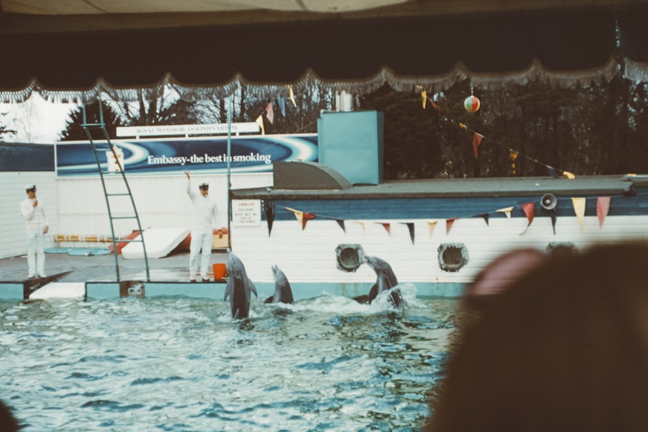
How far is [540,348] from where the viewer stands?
82cm

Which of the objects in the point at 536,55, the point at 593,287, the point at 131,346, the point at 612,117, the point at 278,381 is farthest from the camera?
the point at 612,117

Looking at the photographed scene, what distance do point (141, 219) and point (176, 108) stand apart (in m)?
15.8

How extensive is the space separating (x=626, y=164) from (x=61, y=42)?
19129mm

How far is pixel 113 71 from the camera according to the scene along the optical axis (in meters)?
5.82

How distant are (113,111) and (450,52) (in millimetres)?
28331

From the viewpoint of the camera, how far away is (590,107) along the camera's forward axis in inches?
867

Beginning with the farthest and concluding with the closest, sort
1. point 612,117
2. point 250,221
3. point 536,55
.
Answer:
1. point 612,117
2. point 250,221
3. point 536,55

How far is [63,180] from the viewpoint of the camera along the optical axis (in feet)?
69.2

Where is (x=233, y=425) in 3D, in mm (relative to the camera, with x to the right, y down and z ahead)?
(-929, 2151, 6992)

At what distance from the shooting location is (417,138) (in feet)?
75.6

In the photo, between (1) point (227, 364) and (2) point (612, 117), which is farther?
(2) point (612, 117)

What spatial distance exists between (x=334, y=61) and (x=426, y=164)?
17820 millimetres

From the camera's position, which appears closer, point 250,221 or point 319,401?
point 319,401

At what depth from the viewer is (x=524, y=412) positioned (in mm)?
810

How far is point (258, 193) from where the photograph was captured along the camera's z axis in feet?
42.2

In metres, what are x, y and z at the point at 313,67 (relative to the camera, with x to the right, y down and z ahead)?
(-0.08, -1.26, 5.74)

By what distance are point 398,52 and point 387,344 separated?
5.44 m

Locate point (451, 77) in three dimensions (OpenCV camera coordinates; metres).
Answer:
(1.12, -1.21, 5.96)

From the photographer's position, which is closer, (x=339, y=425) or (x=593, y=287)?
(x=593, y=287)

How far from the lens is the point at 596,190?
11.7m

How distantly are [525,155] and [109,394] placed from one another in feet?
57.3

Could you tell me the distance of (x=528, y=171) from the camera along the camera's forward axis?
22.2 m
